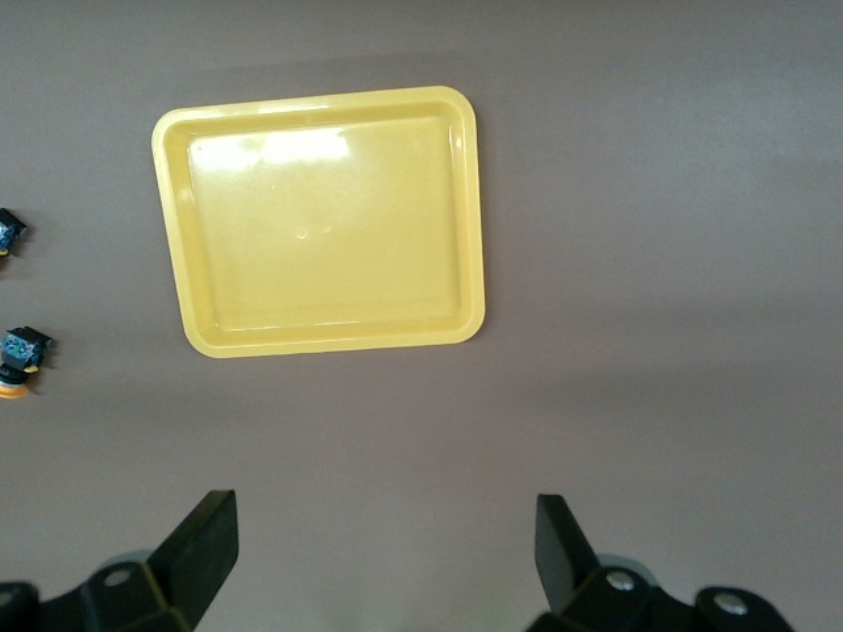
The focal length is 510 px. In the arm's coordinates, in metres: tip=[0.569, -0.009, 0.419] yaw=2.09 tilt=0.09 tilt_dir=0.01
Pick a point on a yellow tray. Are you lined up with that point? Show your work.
Yellow tray: at (323, 221)
Where the gripper would land: (427, 299)
Gap right in the image ~ -0.114 m
Gap up in the image ~ 0.089 m
Image right, in the arm's axes = (cos(yaw), sin(yaw)) = (cos(2.09), sin(2.09)) = (-0.496, 0.868)
Image up, in the arm's axes = (-sin(yaw), cos(yaw)) = (-0.868, -0.496)
Move = gap right * image right + gap up * image up = -0.114 * (-0.496, 0.868) + 0.089 * (-0.868, -0.496) = (-0.021, -0.143) m
New position = tip + move = (0.569, -0.009) + (-0.021, -0.143) = (0.548, -0.152) m
Distance to move = sqrt((-0.021)**2 + (-0.143)**2) = 0.145 m
Lined up (within 0.02 m)? 0.145 >= 0.02, so no
